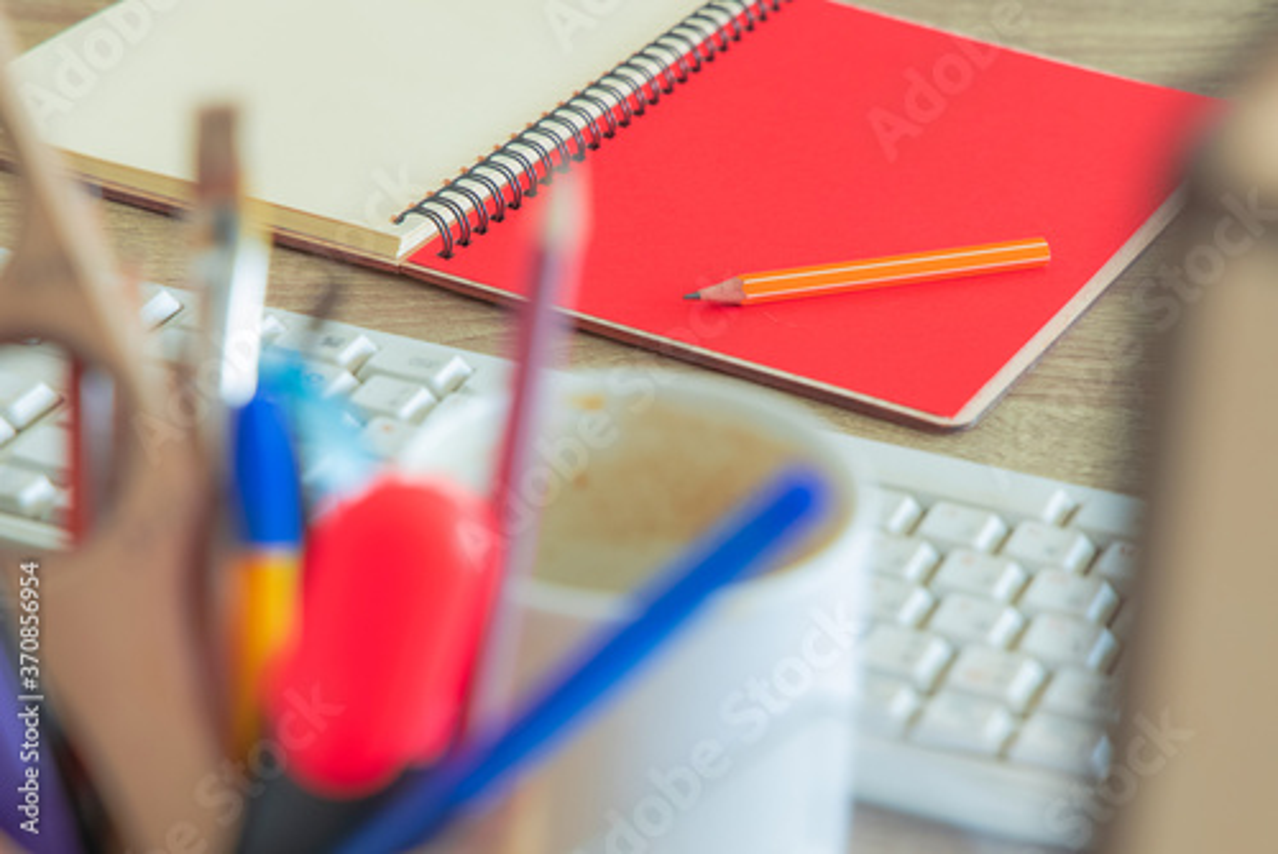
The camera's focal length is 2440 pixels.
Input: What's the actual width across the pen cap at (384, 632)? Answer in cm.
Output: 2.3 cm.
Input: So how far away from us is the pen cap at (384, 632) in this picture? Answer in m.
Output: 0.313 m.
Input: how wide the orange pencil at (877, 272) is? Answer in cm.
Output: 0.7 cm.
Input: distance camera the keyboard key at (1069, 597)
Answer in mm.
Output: 475 mm.
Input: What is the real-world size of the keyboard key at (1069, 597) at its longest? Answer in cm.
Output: 1.8 cm.
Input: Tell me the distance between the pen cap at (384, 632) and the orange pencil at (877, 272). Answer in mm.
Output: 314 mm.
